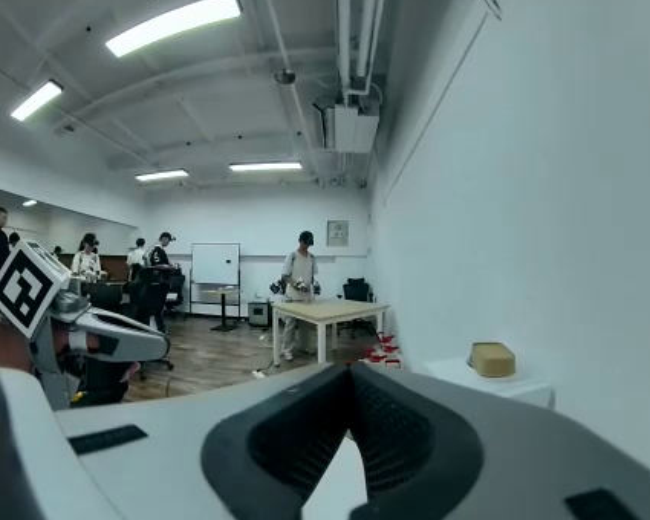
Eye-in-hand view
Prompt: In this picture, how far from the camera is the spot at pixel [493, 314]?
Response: Somewhere near 75.0 centimetres.

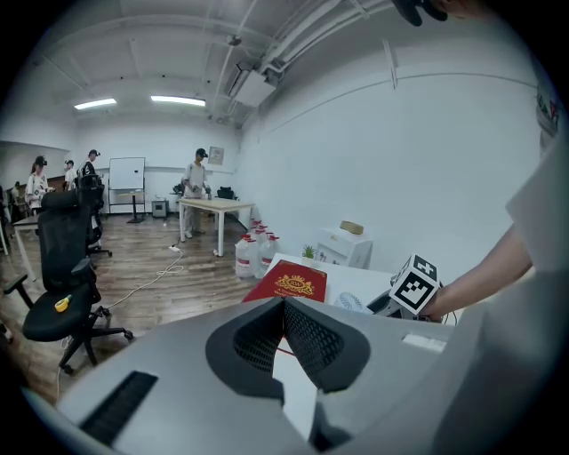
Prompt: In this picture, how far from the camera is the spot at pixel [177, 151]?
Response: Somewhere near 319.3 centimetres.

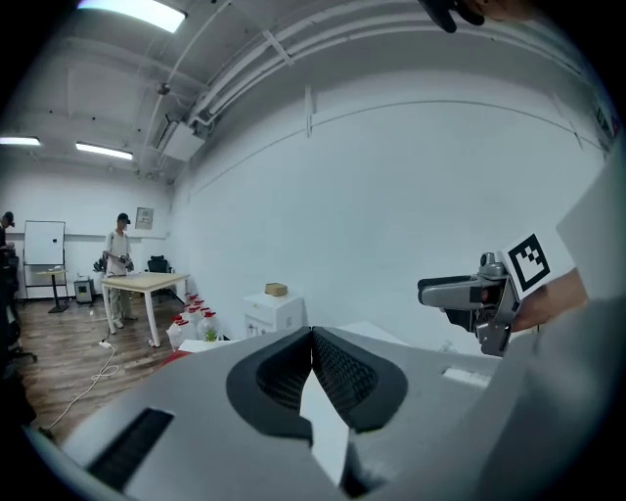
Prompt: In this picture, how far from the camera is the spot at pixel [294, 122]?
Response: Somewhere near 109.5 centimetres.

